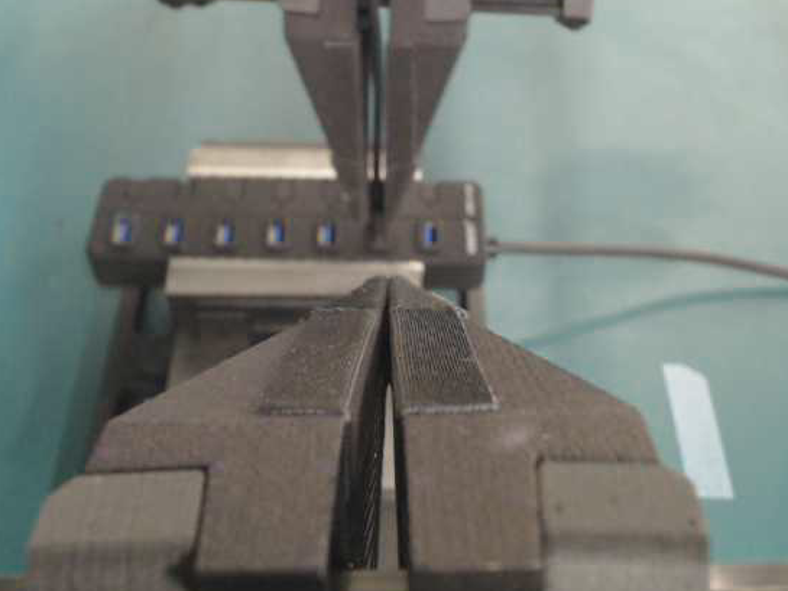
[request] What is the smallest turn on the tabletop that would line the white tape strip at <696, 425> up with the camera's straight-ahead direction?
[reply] 4°
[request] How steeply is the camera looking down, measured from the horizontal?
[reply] 55°
